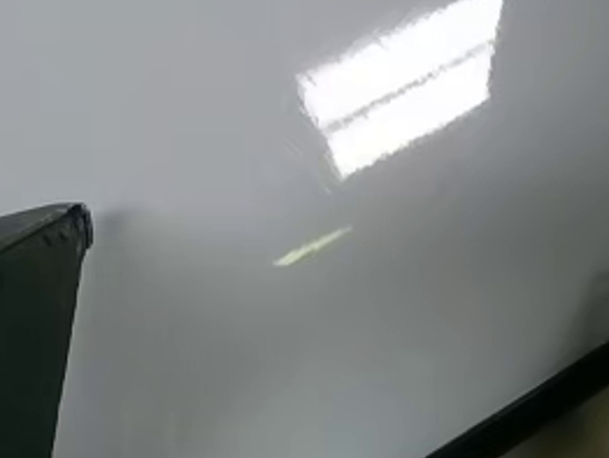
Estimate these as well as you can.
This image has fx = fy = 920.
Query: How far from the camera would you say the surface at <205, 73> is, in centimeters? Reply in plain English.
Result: The surface at <205, 73> appears at a camera distance of 11.7 centimetres.
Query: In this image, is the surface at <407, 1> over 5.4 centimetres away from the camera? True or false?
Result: True.
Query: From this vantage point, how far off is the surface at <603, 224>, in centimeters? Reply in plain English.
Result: From the lens, the surface at <603, 224> is about 11.5 centimetres away.
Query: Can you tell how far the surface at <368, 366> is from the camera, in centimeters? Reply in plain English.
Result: The scene depth at the surface at <368, 366> is 11.0 centimetres.
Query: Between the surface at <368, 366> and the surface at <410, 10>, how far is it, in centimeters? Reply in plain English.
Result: The distance separating the surface at <410, 10> and the surface at <368, 366> is roughly 4.7 centimetres.
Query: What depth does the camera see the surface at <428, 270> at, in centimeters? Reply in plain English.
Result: The surface at <428, 270> is at a depth of 11.3 centimetres.
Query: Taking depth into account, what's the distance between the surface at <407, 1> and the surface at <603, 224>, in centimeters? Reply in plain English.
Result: Straight-line distance, the surface at <407, 1> to the surface at <603, 224>: 3.9 centimetres.
